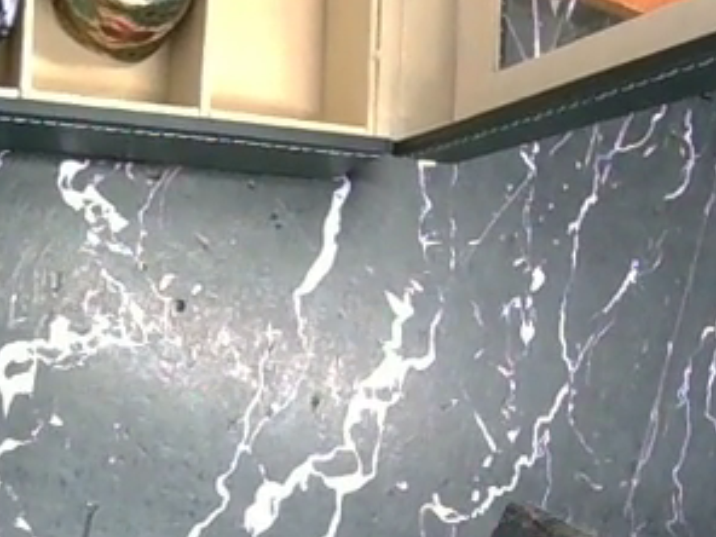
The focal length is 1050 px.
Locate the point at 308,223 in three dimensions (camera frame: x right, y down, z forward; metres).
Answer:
(-0.020, -0.016, 0.406)

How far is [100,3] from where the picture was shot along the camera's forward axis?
1.072 ft

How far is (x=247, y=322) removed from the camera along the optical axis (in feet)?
1.29

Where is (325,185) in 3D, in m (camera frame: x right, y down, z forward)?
(-0.014, -0.031, 0.411)

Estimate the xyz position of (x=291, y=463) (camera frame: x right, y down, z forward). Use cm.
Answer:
(-2.6, 7.4, 39.3)

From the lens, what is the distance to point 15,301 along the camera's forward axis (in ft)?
1.17

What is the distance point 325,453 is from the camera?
399 millimetres

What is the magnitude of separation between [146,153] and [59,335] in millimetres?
72

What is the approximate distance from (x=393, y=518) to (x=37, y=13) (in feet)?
0.75

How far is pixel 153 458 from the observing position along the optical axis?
371 millimetres

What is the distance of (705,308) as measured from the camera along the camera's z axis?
477 millimetres

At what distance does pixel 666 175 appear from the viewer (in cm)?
47.5

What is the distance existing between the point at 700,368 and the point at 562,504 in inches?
3.46

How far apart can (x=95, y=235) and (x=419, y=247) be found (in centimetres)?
12.9

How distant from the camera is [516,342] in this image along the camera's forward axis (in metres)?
0.44

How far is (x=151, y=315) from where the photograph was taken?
37.7cm

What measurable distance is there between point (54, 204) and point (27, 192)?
0.034ft

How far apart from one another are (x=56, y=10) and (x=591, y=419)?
0.27 m
